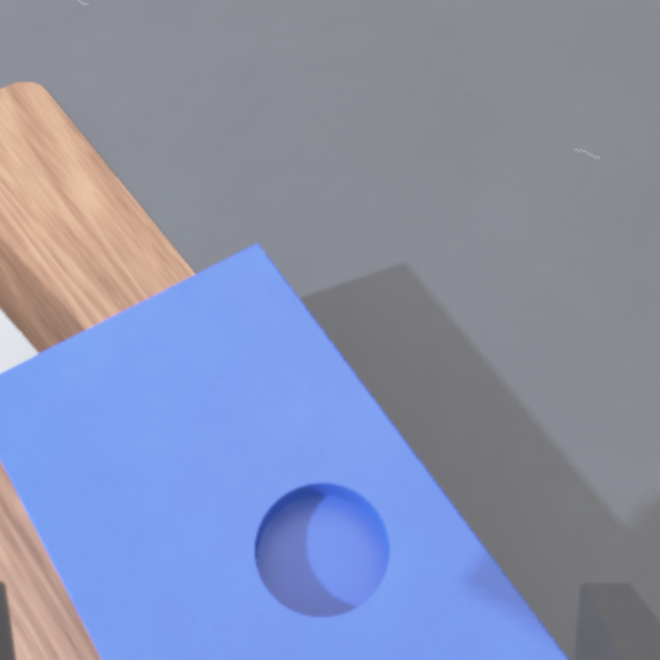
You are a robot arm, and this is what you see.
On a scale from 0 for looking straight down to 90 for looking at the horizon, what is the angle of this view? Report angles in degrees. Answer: About 30°
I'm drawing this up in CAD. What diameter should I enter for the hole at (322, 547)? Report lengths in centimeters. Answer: About 3.0 cm
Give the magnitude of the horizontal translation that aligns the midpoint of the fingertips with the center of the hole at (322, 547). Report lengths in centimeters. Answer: About 2.8 cm
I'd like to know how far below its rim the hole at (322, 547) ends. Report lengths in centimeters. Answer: About 0.9 cm
